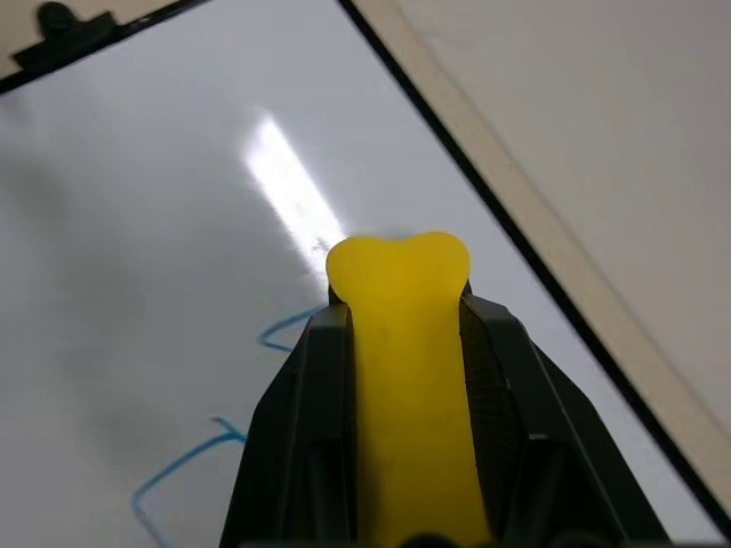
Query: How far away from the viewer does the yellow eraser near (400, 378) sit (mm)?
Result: 89 mm
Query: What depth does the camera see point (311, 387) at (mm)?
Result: 68 mm
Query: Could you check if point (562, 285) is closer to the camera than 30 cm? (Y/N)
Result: Y
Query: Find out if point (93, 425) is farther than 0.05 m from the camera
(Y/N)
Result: Y
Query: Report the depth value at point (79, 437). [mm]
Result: 120 mm
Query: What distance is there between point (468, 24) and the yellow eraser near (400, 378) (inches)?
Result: 5.1 in
